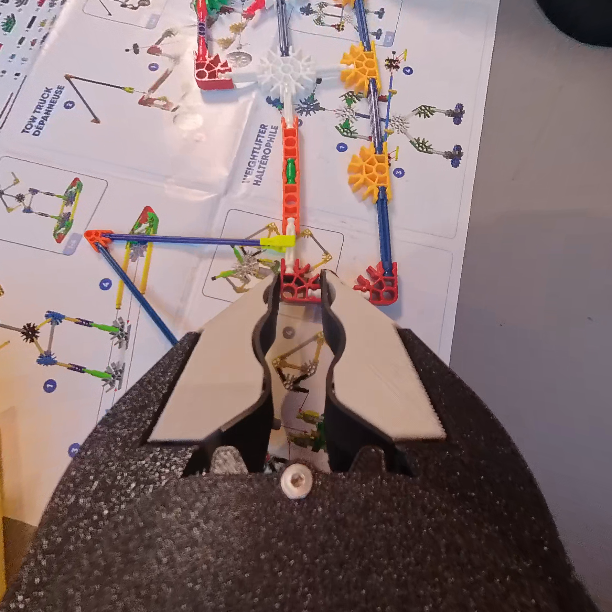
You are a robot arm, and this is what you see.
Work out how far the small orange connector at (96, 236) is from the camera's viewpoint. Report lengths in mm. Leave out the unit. 157
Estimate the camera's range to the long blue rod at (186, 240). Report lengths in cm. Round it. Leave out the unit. 16
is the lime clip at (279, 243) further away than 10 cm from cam yes
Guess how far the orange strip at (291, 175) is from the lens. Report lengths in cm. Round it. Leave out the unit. 16
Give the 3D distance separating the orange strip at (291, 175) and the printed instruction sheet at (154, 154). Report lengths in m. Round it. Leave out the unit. 0.09
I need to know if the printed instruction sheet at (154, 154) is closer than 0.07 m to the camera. no
